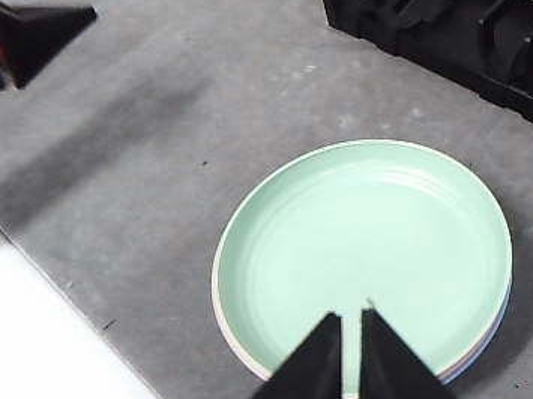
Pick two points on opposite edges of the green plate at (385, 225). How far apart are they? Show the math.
Actual size ~ 20.1 cm
Edge pixels: (216, 315), (506, 227)
Size in pixels = sqrt((506 - 216)**2 + (315 - 227)**2) = 303 px
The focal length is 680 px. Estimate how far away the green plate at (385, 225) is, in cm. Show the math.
Distance = focal length * actual size / size in pixels = 680 * 20.1 / 303 = 45.1 cm
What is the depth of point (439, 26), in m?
0.628
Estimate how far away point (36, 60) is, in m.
0.515
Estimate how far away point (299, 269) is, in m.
0.485
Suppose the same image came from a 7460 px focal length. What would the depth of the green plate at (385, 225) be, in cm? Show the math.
Distance = focal length * actual size / size in pixels = 7460 * 20.1 / 303 = 494.9 cm
